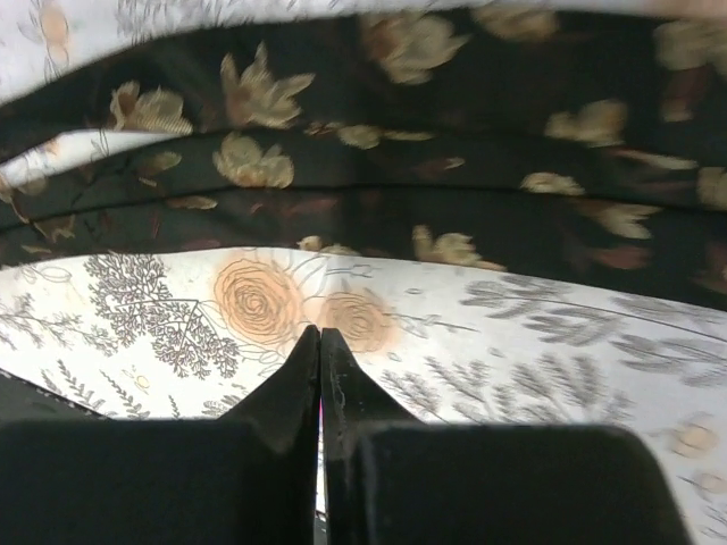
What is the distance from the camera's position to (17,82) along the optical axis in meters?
0.19

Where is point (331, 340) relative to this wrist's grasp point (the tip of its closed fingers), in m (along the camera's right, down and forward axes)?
(0.004, -0.002, -0.019)

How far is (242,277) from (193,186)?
0.133 feet

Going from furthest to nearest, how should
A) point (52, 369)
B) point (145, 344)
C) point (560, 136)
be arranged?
point (52, 369) → point (145, 344) → point (560, 136)

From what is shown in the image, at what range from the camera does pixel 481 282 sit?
16.8cm

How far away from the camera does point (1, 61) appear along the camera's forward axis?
186 millimetres

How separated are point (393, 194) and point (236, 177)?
5.6 centimetres

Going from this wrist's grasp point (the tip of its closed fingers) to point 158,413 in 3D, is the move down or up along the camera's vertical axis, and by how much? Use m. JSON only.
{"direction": "down", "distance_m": 0.054}

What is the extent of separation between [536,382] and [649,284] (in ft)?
0.16

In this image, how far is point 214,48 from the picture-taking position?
152 mm

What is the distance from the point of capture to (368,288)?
0.18 meters

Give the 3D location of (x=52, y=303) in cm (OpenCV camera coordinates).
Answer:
(-15.7, 1.6, 23.6)

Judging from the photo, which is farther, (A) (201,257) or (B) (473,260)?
(A) (201,257)

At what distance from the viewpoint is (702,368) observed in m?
0.16

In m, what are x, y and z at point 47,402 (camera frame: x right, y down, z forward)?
(-0.186, 0.077, 0.273)

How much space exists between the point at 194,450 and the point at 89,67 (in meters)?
0.19

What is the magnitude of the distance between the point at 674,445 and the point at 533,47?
139mm

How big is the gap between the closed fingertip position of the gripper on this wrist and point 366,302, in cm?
3.8

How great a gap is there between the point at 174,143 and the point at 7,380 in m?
0.21

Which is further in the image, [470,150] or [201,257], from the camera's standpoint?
[201,257]

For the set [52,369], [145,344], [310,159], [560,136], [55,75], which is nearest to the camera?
[560,136]

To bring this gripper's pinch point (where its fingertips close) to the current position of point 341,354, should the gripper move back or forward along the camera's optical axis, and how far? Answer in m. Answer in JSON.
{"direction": "back", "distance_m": 0.031}

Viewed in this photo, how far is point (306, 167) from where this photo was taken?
16.1 centimetres

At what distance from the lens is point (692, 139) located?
0.424ft

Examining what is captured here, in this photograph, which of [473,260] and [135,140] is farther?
[135,140]

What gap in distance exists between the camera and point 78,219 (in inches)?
7.81

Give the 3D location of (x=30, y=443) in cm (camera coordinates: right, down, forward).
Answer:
(-2.2, 1.2, 3.1)
